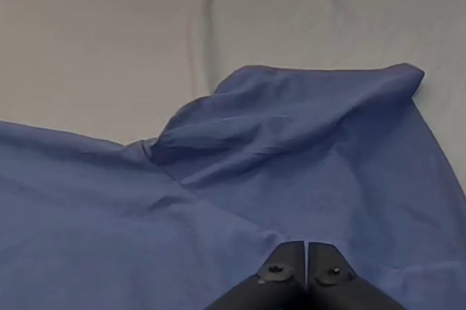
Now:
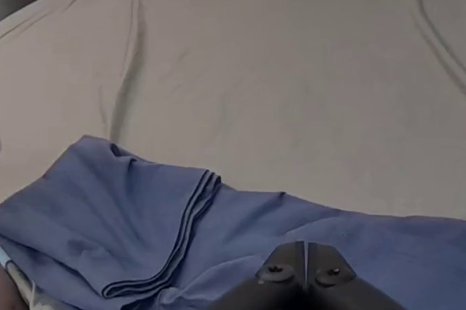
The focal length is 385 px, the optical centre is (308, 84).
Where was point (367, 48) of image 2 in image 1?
[98, 78]
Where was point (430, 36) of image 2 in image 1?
[195, 53]
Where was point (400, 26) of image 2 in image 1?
[161, 35]
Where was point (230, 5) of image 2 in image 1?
out of view
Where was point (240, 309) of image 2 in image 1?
on the gripper
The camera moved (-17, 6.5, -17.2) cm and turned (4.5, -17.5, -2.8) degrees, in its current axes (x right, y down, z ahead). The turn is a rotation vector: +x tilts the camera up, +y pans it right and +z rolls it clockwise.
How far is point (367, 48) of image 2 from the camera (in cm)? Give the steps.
Match in image 1: (98, 78)
Lens distortion: too large to triangulate
Depth ≈ 53.7 cm
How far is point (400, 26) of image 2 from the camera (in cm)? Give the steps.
Match in image 1: (161, 35)
Lens distortion: too large to triangulate
Depth ≈ 58.1 cm
